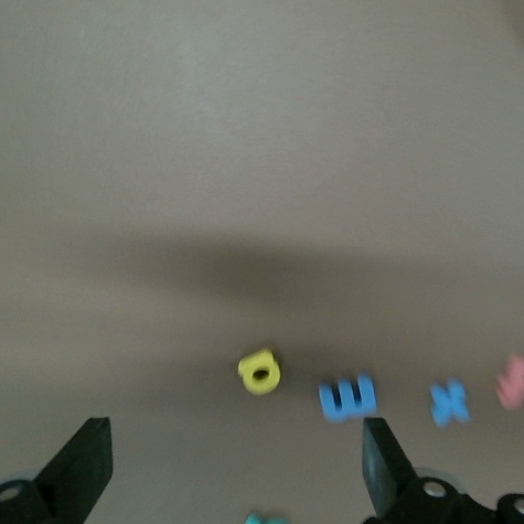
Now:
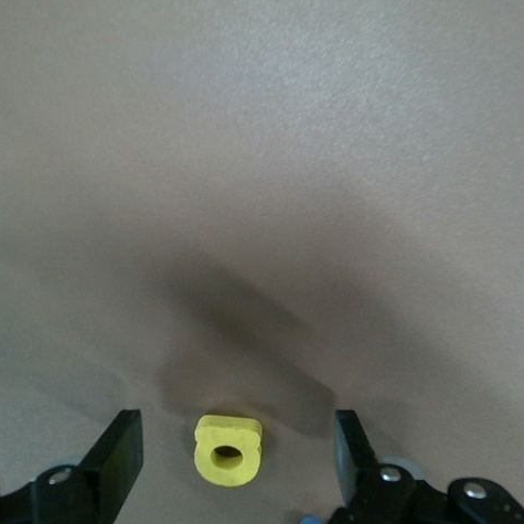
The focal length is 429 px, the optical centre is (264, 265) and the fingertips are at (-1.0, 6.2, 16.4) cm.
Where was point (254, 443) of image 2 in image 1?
[275, 366]
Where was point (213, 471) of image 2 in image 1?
[257, 386]
